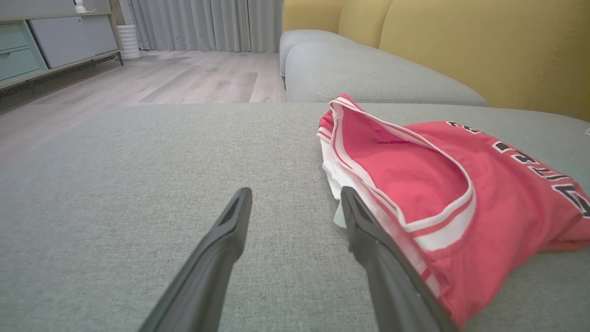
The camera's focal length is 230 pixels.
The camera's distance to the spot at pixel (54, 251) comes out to 154 millimetres.
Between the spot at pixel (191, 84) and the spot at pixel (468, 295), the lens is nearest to the spot at pixel (468, 295).
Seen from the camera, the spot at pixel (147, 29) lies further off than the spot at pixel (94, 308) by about 2897 millimetres.
